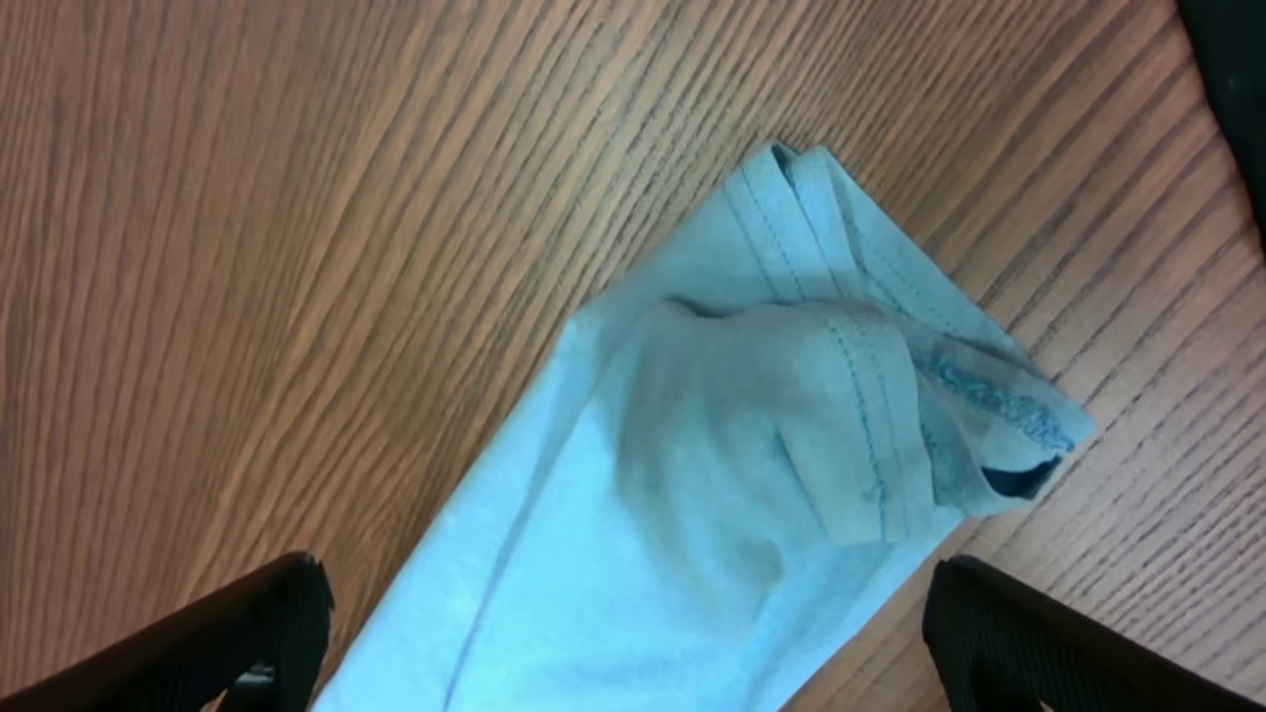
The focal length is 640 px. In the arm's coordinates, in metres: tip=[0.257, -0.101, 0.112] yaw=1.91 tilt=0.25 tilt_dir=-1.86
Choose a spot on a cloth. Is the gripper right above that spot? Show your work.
Cloth: at (784, 408)
Going straight down, the gripper lands at: (689, 406)
Error right in the image ≈ 0.024 m
Error up in the image ≈ 0.003 m
Image right, in the arm's axes = (cos(yaw), sin(yaw)) = (cos(1.91), sin(1.91)) = (-0.333, 0.943)
Image up, in the arm's axes = (-sin(yaw), cos(yaw)) = (-0.943, -0.333)
Move = error right · image right + error up · image up = 0.024 · (-0.333, 0.943) + 0.003 · (-0.943, -0.333) = (-0.011, 0.022) m
Target = tip + move = (0.257, -0.101) + (-0.011, 0.022) = (0.246, -0.079) m
Length of the move = √((-0.011)² + 0.022²) = 0.025 m
Lined up (within 0.02 m)? 0.025 ≥ 0.02, so no
